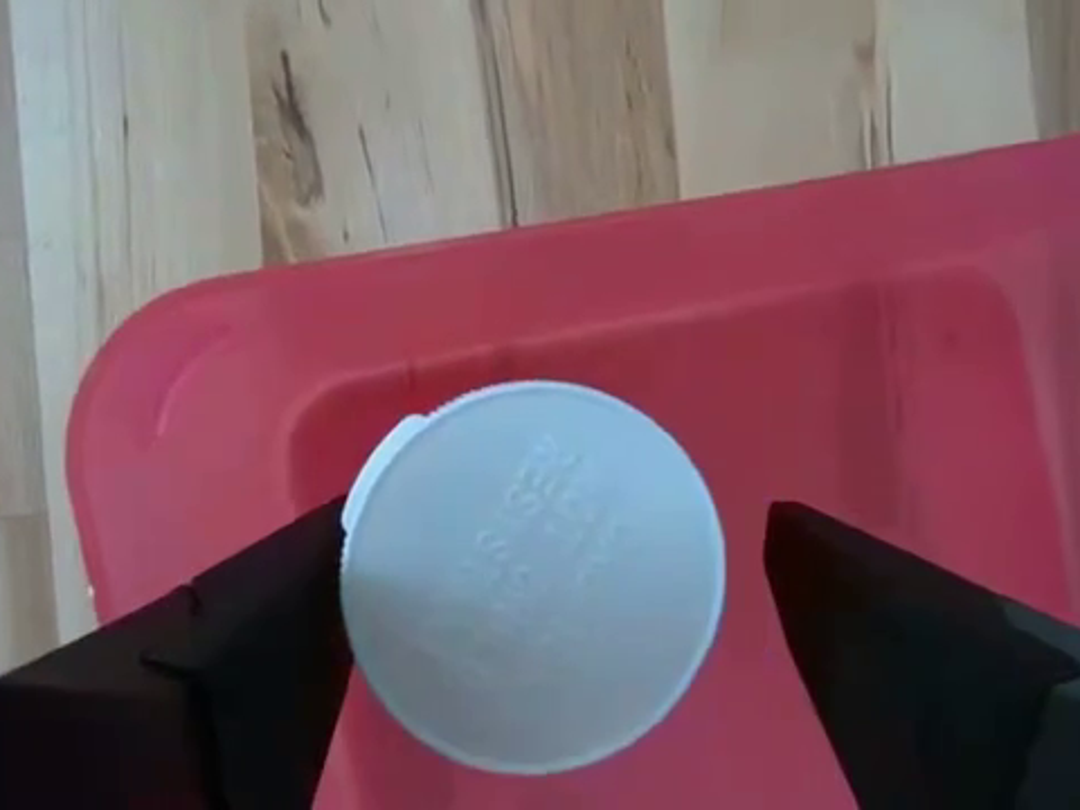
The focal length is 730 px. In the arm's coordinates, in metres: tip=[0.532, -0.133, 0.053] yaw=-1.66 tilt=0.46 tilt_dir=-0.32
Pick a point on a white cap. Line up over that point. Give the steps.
White cap: pixel (354, 529)
Going straight down, the gripper lands at: (583, 538)
Offset right in the picture ≈ -0.031 m
Offset up in the picture ≈ 0.003 m
Picture right, in the arm's axes = (cos(yaw), sin(yaw)) = (cos(-1.66), sin(-1.66)) = (-0.089, -0.996)
Picture up, in the arm's axes = (-sin(yaw), cos(yaw)) = (0.996, -0.089)
Move = offset right × picture right + offset up × picture up = -0.031 × (-0.089, -0.996) + 0.003 × (0.996, -0.089) = (0.006, 0.031) m
Goal = tip + move = (0.532, -0.133) + (0.006, 0.031) = (0.538, -0.102) m
Length of the move = √(0.006² + 0.031²) = 0.032 m
Lined up before moving (within 0.02 m)? 0.032 ≥ 0.02, so no
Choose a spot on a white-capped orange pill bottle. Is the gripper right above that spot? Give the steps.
White-capped orange pill bottle: pixel (534, 572)
Going straight down, the gripper lands at: (583, 538)
Offset right in the picture ≈ -0.011 m
Offset up in the picture ≈ -0.002 m
Picture right, in the arm's axes = (cos(yaw), sin(yaw)) = (cos(-1.66), sin(-1.66)) = (-0.089, -0.996)
Picture up, in the arm's axes = (-sin(yaw), cos(yaw)) = (0.996, -0.089)
Move = offset right × picture right + offset up × picture up = -0.011 × (-0.089, -0.996) + (-0.002) × (0.996, -0.089) = (-0.001, 0.011) m
Goal = tip + move = (0.532, -0.133) + (-0.001, 0.011) = (0.531, -0.122) m
Length of the move = √((-0.001)² + 0.011²) = 0.011 m
Lined up (within 0.02 m)? 0.011 < 0.02, so yes
